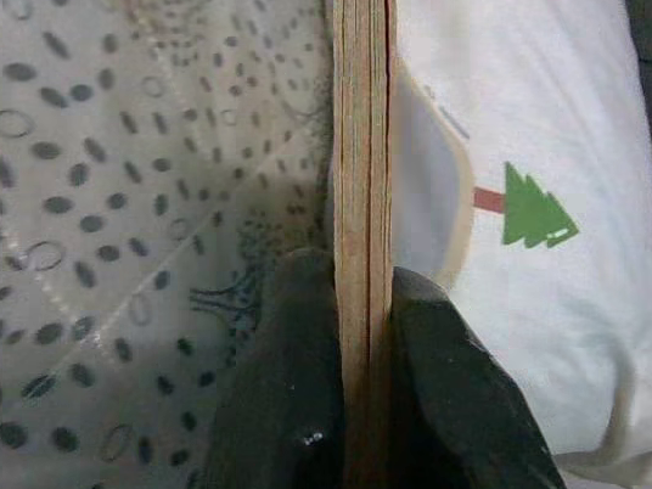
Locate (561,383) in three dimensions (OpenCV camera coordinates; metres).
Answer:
(0.115, 0.068, 0.241)

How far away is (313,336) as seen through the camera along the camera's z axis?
6.6 cm

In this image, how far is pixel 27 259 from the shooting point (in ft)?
0.395

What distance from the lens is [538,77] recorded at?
0.258m

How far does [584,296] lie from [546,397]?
0.174 feet

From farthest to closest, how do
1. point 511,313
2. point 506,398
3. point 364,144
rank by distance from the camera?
point 511,313 > point 364,144 > point 506,398

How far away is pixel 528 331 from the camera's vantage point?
23.5cm

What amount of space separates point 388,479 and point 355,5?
80 mm

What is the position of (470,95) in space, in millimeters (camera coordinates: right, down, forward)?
(75, -77, 257)

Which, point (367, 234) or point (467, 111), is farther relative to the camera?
point (467, 111)

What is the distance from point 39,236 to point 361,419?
0.097 meters

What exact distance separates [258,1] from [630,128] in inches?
8.18

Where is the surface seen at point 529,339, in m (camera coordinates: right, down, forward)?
(0.097, 0.045, 0.235)

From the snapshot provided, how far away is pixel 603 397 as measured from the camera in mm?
254

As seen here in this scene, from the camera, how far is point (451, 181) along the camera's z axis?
0.254 metres

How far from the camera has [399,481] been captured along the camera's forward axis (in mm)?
69

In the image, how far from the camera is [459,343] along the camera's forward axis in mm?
69

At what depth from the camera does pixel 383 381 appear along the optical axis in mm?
75

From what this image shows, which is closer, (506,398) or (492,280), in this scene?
(506,398)

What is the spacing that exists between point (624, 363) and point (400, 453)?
0.780ft

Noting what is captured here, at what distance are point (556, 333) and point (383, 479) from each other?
0.636 ft

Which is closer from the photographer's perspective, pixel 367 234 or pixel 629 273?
pixel 367 234

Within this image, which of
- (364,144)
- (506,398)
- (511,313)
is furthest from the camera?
(511,313)
